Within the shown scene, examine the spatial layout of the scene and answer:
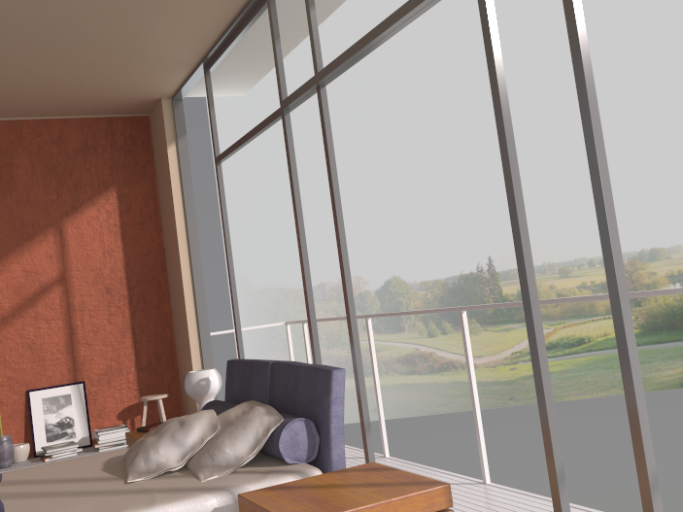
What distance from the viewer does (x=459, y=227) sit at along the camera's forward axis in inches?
937

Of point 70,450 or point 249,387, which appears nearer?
point 249,387

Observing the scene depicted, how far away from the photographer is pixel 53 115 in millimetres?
7724

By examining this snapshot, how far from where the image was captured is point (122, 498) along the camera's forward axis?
3.50m

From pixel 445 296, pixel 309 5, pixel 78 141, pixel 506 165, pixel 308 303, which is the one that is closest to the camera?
pixel 506 165

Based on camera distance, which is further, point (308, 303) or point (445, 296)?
point (445, 296)

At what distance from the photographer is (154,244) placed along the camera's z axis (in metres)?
8.02

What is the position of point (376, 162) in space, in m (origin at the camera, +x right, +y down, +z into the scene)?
(1.00, -2.66, 24.51)

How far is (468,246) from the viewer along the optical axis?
2372cm

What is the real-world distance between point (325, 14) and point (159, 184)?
2806mm

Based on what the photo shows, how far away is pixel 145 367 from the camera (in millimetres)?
7883

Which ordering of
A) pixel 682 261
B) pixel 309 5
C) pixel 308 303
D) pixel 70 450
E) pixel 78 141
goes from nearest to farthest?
1. pixel 309 5
2. pixel 308 303
3. pixel 70 450
4. pixel 78 141
5. pixel 682 261

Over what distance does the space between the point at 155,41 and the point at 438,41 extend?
62.3 feet

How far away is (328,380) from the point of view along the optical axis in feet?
12.1

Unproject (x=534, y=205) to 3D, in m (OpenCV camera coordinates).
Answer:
(5.28, -1.37, 23.20)

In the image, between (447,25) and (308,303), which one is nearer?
(308,303)

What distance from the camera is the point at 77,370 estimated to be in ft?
25.2

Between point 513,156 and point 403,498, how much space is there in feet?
4.02

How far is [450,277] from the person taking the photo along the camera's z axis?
78.3 ft

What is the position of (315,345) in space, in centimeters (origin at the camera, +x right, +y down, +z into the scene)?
(-15, 51, 501)

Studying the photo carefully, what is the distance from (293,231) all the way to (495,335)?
6.52m

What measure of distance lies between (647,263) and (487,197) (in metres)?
4.62

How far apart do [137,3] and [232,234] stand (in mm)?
20623
